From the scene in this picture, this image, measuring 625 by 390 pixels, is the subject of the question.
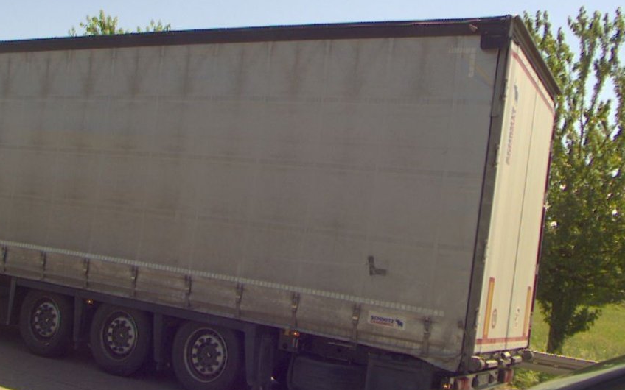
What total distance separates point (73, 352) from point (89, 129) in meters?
2.71

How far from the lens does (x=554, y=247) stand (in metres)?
6.39

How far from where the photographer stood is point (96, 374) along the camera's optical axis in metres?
8.59

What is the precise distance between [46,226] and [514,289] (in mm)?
5924

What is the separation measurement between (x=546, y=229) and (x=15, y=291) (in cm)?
687

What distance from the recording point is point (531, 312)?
6.42m

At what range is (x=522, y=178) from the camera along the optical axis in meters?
6.62

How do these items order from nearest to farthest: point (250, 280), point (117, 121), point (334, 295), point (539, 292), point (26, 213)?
point (539, 292) → point (334, 295) → point (250, 280) → point (117, 121) → point (26, 213)

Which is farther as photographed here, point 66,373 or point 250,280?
point 66,373

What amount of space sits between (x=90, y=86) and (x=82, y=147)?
76 centimetres

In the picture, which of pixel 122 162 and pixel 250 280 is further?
pixel 122 162

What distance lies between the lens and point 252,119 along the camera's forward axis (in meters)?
8.01

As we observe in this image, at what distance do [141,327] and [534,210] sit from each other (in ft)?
15.5

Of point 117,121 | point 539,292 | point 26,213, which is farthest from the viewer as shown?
point 26,213

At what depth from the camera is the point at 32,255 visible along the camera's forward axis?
30.6 ft

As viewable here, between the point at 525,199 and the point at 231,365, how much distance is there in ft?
11.4

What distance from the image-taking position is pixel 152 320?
27.3ft

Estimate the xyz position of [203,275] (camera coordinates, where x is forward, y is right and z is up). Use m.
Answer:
(8.02, -1.23, -0.87)

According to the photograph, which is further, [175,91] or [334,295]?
[175,91]

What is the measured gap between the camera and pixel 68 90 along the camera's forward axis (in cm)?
939

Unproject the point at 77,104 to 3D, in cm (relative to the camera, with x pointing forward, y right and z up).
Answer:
(932, -303, 111)

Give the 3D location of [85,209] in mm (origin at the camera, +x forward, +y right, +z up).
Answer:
(9047, -2878, -179)

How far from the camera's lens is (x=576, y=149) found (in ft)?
21.5
